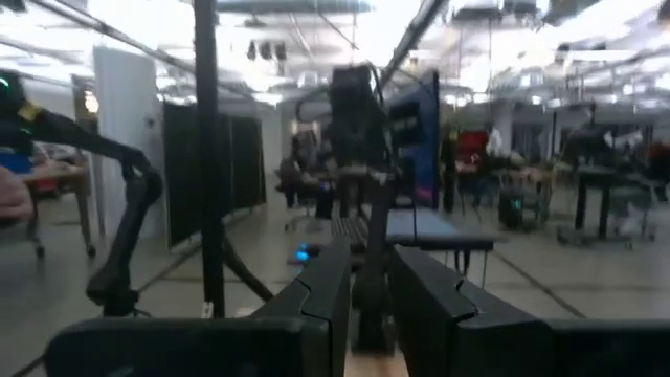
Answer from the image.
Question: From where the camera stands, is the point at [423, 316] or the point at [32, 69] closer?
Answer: Comparing how far the point at [423, 316] and the point at [32, 69] are from the camera, the nearer is the point at [423, 316].

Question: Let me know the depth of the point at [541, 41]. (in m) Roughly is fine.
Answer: The distance between the lens and the point at [541, 41] is 4.0 m.

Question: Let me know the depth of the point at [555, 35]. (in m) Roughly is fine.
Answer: Measured from the camera, the point at [555, 35] is 3.9 m away.

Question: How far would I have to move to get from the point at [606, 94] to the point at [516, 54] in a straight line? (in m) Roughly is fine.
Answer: The actual distance between the point at [606, 94] and the point at [516, 54] is close to 1.1 m.

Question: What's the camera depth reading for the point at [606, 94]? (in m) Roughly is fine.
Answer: The point at [606, 94] has a depth from the camera of 4.0 m.

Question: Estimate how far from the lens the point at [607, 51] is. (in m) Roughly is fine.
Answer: The camera sees the point at [607, 51] at a depth of 3.9 m.

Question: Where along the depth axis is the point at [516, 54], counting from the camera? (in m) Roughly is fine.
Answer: In camera coordinates, the point at [516, 54] has a depth of 4.1 m.

